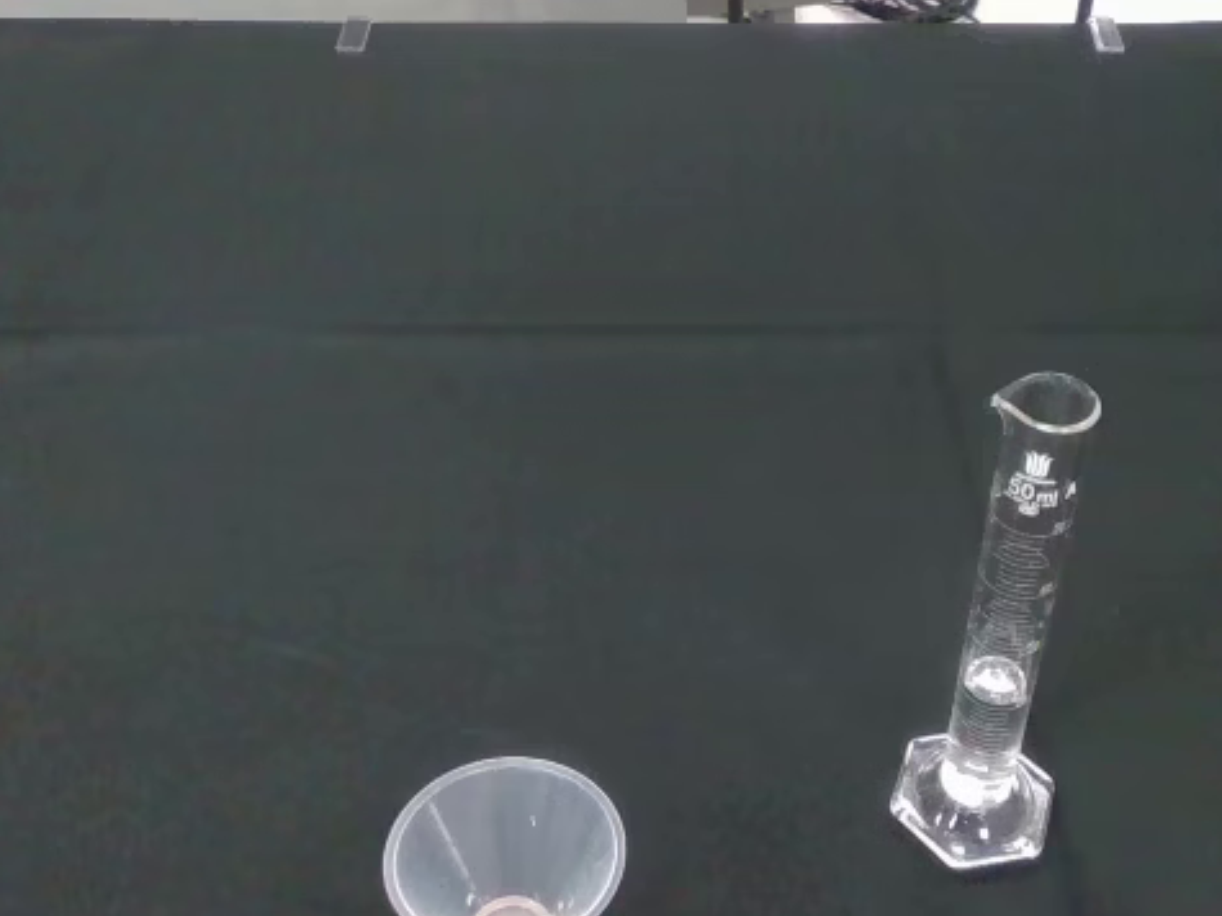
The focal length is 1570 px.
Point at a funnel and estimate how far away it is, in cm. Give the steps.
Pixel: (508, 852)
Endpoints: (384, 883), (618, 883)
Apparent span = 618 − 384 = 234 px
True span ≈ 6.1 cm
Distance from the camera = focal length × true span ÷ apparent span = 1570 × 6.1 ÷ 234 = 40.9 cm
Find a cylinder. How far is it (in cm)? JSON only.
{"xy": [1014, 629], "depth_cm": 51.9}
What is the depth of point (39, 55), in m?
1.004
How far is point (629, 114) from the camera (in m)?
0.973
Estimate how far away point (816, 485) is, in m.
0.723
